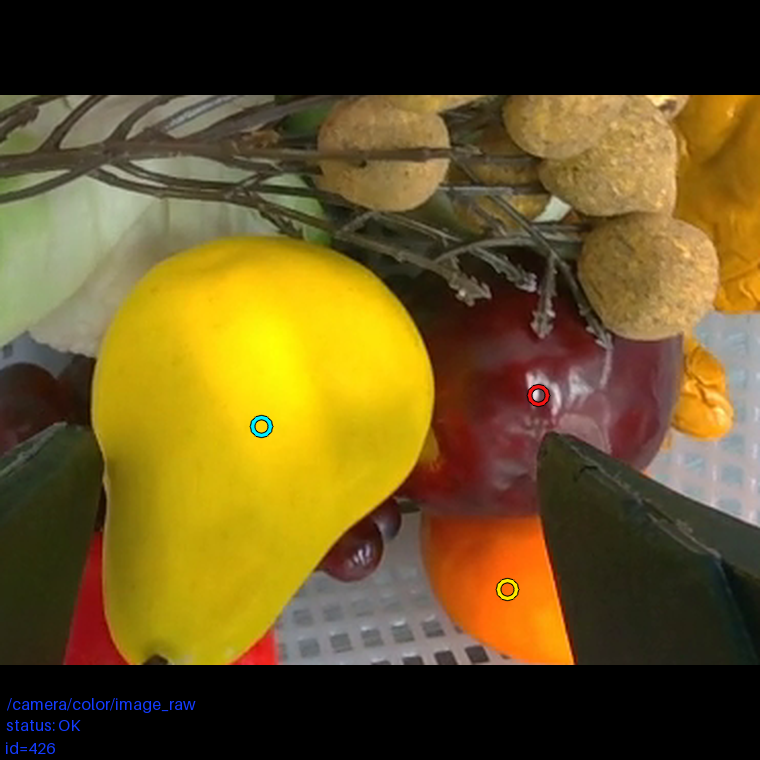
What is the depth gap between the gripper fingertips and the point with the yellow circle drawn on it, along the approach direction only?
1.3 cm
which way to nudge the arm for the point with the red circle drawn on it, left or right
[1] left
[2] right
2
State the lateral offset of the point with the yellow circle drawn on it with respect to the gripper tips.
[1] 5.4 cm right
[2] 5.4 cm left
1
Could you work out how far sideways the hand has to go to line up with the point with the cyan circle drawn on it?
0.9 cm left
